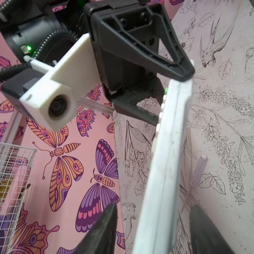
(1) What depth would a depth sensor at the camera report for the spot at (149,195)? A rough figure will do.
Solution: I'd estimate 71 millimetres.
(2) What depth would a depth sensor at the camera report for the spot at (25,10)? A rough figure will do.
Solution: I'd estimate 192 millimetres.
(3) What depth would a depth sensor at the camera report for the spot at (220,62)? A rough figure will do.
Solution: I'd estimate 368 millimetres.
